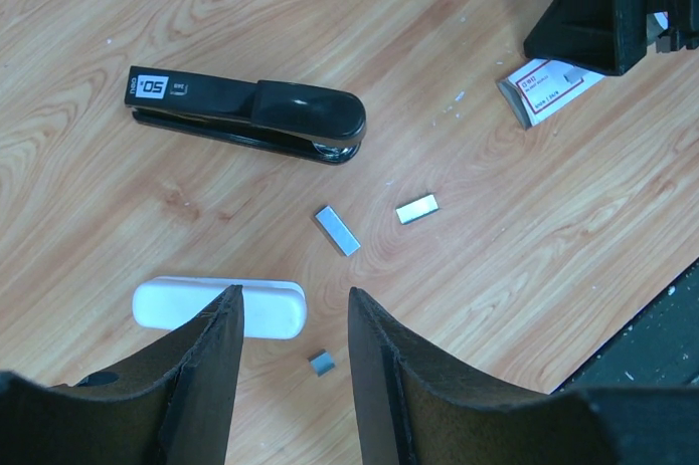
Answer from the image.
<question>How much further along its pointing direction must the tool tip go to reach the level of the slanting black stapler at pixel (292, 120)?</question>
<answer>12.5 centimeters or so.</answer>
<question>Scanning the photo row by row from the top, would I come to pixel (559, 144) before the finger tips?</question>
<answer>Yes.</answer>
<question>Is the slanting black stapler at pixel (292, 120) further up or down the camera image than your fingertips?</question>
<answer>In the camera image, the slanting black stapler at pixel (292, 120) appears further up.</answer>
